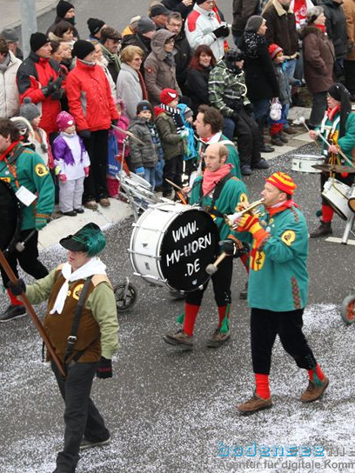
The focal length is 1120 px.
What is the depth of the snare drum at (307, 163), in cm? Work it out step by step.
Edge pixels: (290, 161), (323, 162)
Actual size ≈ 35.4 cm
Apparent size = √((323 − 290)² + (162 − 161)²) = 33 px
Distance = focal length × actual size / apparent size = 1120 × 35.4 / 33 = 1201.5 cm
